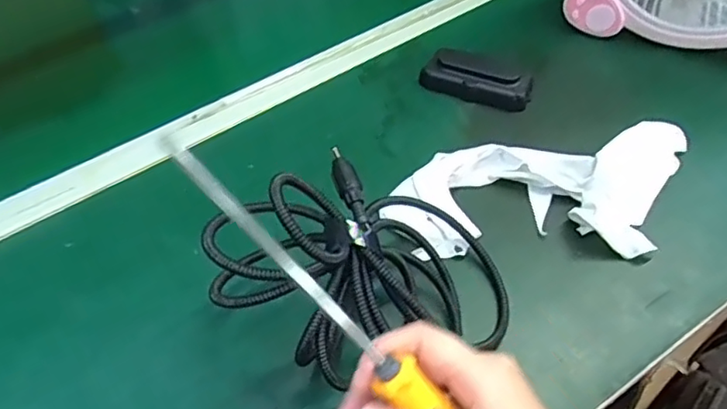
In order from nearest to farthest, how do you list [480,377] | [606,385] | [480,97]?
[480,377]
[606,385]
[480,97]

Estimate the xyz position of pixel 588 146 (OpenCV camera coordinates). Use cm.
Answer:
(21.6, -5.6, 58.1)

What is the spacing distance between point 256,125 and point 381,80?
146 millimetres

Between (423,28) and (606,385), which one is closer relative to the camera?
(606,385)

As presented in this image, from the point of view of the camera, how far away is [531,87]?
59.9 cm

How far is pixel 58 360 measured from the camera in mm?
462

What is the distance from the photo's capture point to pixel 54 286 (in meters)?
0.500

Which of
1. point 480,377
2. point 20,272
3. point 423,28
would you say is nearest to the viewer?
point 480,377

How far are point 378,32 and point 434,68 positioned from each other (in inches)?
3.99

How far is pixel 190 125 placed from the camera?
58.3 cm

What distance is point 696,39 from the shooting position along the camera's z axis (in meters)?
0.596

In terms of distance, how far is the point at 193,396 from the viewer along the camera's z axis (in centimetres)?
44.0

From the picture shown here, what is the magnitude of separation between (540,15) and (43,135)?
2.814 feet

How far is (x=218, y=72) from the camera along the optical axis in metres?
2.026

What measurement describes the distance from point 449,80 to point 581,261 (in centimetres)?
22.0

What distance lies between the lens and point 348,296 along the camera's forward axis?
0.385 metres

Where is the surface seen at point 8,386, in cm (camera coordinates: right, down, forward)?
(-26.5, 13.6, 45.2)

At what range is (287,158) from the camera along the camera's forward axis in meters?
0.567

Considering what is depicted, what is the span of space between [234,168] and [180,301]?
14.0 cm

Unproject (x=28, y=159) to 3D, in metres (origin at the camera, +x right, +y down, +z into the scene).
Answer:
(-0.582, -0.077, 1.051)

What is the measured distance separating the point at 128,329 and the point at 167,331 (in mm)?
32

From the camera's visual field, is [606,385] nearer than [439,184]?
Yes

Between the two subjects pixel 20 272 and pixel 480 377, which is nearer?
pixel 480 377
